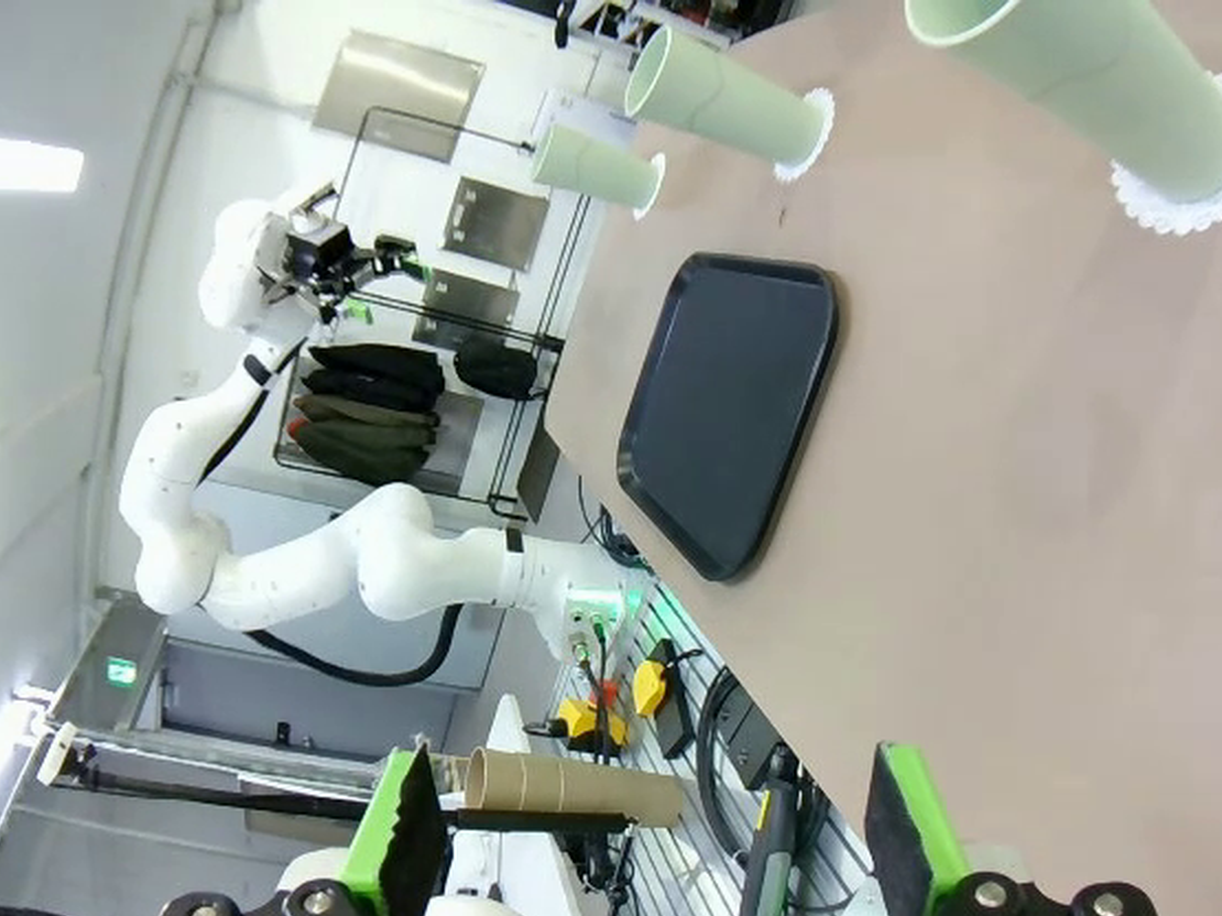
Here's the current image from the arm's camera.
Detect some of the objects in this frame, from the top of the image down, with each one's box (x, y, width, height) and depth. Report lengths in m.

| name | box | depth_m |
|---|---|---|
| light green cup | [625, 26, 201, 139] | 0.585 |
| light green cup | [531, 126, 132, 88] | 0.935 |
| black tray | [617, 253, 222, 328] | 0.691 |
| green exit sign | [106, 656, 33, 31] | 4.275 |
| brown cardboard tube | [467, 749, 216, 79] | 0.833 |

